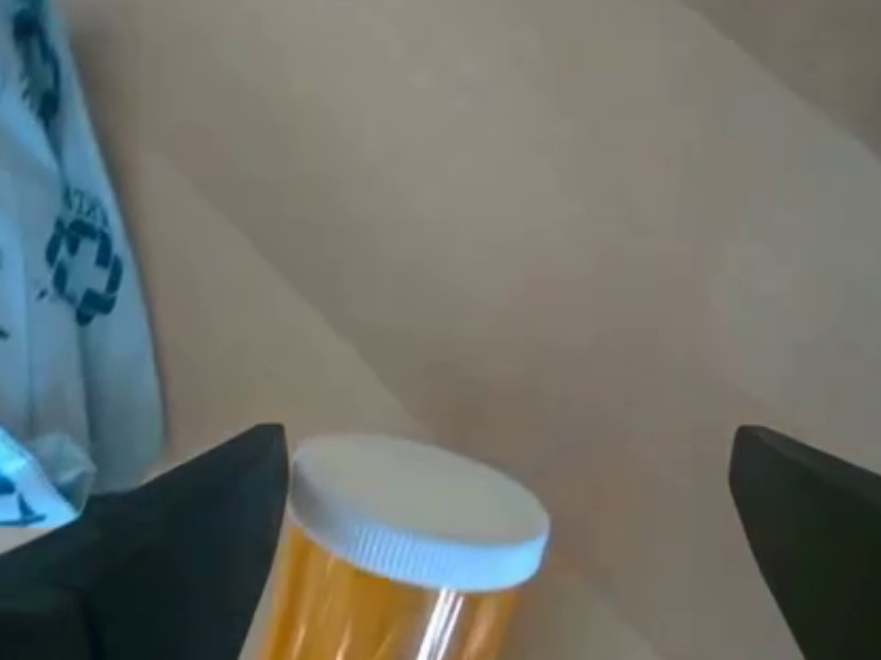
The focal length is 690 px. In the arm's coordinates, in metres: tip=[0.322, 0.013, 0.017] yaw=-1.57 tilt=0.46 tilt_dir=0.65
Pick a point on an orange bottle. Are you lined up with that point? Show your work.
Orange bottle: at (394, 583)
Where the gripper would land: (547, 444)
Offset right in the image ≈ -0.016 m
Offset up in the image ≈ -0.016 m
Image right, in the arm's axes = (cos(yaw), sin(yaw)) = (cos(-1.57), sin(-1.57)) = (0.001, -1.000)
Image up, in the arm's axes = (-sin(yaw), cos(yaw)) = (1.000, 0.001)
Move = offset right × image right + offset up × image up = -0.016 × (0.001, -1.000) + (-0.016) × (1.000, 0.001) = (-0.016, 0.016) m
New position = tip + move = (0.322, 0.013) + (-0.016, 0.016) = (0.306, 0.029) m
Distance to move = √((-0.016)² + 0.016²) = 0.023 m
Lined up (within 0.02 m)? 0.023 ≥ 0.02, so no
